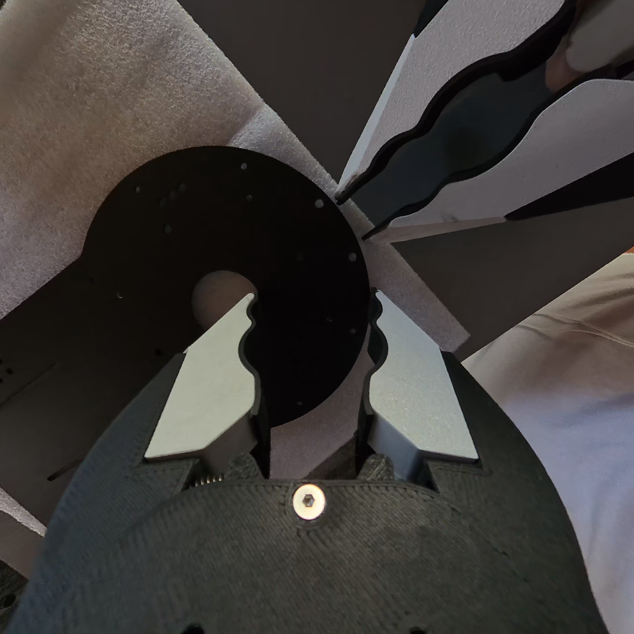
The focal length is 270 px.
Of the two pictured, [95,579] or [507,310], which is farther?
[507,310]

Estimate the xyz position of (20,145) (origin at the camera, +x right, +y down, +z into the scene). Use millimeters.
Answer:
(-151, -87, 136)

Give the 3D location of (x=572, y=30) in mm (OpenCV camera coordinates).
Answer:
(85, -95, 88)

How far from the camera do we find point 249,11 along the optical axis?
12.7 cm

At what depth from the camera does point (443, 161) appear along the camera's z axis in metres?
0.142

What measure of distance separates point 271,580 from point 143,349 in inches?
5.95

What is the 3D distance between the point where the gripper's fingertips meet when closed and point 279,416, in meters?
0.082

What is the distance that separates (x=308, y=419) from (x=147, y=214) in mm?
150

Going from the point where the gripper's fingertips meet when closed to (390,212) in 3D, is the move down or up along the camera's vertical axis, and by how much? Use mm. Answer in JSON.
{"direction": "up", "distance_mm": 44}

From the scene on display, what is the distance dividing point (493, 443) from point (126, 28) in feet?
0.730

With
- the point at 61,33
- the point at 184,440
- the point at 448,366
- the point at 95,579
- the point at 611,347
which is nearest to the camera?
the point at 95,579

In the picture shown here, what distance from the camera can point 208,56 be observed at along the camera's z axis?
130 mm

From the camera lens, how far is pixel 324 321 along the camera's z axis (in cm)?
15.3

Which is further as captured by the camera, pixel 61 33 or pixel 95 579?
pixel 61 33

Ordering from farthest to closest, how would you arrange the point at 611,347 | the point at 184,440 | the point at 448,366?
the point at 611,347 > the point at 448,366 > the point at 184,440

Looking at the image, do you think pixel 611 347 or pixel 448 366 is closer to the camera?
pixel 448 366

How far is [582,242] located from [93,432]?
31.7 cm

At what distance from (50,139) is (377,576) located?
0.217 meters

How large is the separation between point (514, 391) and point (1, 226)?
1.126ft

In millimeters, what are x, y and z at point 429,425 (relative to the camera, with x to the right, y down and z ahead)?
(29, 28, 68)

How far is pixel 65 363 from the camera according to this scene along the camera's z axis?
158 millimetres

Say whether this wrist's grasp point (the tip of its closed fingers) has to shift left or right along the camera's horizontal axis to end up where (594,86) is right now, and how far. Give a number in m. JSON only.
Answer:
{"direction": "right", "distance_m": 0.077}

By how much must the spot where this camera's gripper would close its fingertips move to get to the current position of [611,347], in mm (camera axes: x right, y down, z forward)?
(184, 34, 13)

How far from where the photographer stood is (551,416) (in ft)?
0.578

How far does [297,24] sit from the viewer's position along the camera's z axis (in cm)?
12.8

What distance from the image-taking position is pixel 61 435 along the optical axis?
0.169m

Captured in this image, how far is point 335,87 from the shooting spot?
13.4cm
